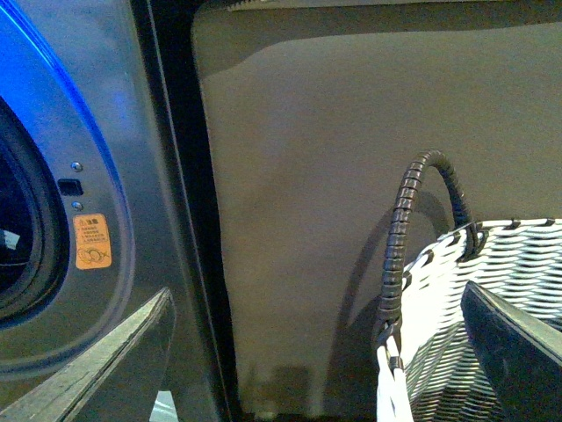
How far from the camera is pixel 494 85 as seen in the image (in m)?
0.262

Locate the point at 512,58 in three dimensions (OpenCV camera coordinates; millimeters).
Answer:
(168, -114, 252)

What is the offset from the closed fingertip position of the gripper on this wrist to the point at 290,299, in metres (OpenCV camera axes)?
(0.002, 0.070, 0.284)

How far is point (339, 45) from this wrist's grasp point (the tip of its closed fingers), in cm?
21.5

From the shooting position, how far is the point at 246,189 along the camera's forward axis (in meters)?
0.320

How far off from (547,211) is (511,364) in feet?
0.978

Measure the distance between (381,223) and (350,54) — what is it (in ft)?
0.495

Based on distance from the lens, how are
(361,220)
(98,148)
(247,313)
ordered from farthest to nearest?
1. (247,313)
2. (361,220)
3. (98,148)

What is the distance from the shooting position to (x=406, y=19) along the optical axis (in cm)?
24.4

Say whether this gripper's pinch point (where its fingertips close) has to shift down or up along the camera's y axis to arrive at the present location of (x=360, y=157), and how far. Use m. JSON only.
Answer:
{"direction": "up", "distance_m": 0.071}

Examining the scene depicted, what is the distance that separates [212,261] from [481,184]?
276 mm

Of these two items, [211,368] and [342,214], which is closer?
[342,214]

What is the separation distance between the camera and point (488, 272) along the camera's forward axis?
331 mm

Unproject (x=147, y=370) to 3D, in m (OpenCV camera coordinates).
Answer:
(-0.033, 0.039, 0.086)

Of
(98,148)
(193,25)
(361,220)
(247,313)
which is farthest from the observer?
(247,313)

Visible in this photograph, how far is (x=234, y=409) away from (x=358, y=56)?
49.1cm

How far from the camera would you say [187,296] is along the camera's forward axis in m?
0.369

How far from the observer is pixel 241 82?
27.1 centimetres

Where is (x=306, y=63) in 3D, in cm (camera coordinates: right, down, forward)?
(1.9, -11.3, 26.1)

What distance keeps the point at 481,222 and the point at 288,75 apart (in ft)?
0.680

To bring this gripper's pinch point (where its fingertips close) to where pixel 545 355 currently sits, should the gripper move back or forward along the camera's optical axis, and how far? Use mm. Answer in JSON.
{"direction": "back", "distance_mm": 29}

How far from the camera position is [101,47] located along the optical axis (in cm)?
24.3

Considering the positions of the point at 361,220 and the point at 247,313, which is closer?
the point at 361,220

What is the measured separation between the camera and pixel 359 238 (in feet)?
1.108

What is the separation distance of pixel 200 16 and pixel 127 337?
24.9 cm

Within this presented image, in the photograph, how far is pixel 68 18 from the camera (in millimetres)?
235
